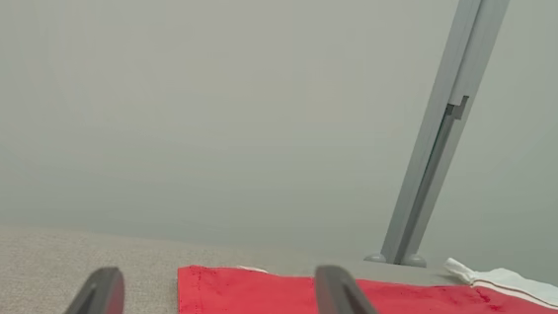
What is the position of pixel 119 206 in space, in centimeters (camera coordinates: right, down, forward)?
(-24.6, 7.7, 73.5)

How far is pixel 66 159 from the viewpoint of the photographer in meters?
0.705

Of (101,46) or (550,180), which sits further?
(550,180)

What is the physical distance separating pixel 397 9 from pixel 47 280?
0.568m

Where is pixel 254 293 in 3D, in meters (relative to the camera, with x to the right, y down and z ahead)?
(-0.018, 0.106, 0.370)

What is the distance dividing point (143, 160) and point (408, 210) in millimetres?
426

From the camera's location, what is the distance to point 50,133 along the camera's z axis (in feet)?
2.263

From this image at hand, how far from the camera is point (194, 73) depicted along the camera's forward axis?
69.2cm

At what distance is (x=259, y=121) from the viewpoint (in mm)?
727

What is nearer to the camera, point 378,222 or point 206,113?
point 206,113

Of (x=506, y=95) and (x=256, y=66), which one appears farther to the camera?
(x=506, y=95)

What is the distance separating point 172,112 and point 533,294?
495mm

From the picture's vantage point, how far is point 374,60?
72.4 centimetres

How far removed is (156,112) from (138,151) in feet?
0.215

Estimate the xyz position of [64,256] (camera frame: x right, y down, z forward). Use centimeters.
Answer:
(-18.1, 8.4, 39.5)

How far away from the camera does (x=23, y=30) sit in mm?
644

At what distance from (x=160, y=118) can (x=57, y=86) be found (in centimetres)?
14.8

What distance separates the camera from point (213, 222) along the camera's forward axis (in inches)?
30.10

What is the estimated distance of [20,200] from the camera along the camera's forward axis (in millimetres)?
713

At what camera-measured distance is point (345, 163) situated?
76.7 centimetres

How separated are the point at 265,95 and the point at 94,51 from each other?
0.797 feet
